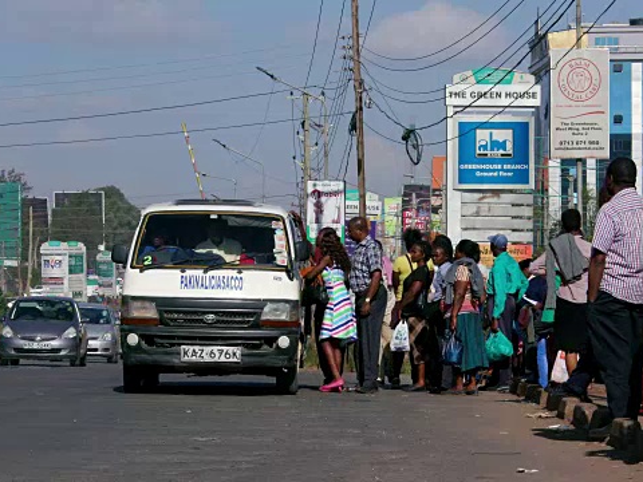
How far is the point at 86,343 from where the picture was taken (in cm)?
3300

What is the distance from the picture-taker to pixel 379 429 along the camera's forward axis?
12.1 m

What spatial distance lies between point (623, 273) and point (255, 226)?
7180mm

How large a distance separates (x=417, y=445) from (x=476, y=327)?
256 inches

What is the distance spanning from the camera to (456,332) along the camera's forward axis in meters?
17.2

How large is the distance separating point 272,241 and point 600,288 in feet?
22.8

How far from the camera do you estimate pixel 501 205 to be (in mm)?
60507

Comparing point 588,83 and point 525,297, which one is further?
point 588,83

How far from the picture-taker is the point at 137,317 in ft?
52.6

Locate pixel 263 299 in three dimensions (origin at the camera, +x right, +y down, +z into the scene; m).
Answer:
(-0.61, 0.61, 16.12)

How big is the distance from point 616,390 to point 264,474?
267 centimetres

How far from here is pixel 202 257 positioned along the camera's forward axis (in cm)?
1646

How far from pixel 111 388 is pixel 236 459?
859cm

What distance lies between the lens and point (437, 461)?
31.9ft

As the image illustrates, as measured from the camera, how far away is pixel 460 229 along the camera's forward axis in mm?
62346

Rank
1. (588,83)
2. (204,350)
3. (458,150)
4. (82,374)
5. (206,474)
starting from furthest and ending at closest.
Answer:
1. (458,150)
2. (588,83)
3. (82,374)
4. (204,350)
5. (206,474)

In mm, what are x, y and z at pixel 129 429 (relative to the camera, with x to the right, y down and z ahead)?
(-1448, 1418, 11708)

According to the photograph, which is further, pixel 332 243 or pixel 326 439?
pixel 332 243

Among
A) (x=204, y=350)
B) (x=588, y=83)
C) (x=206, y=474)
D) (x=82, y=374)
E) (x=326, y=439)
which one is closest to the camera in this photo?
(x=206, y=474)

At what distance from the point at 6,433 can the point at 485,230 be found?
4996 centimetres

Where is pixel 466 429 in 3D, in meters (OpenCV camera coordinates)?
(1.16, 1.51, 12.39)

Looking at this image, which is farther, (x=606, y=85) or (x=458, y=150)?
(x=458, y=150)

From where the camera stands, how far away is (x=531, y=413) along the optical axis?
1437 cm
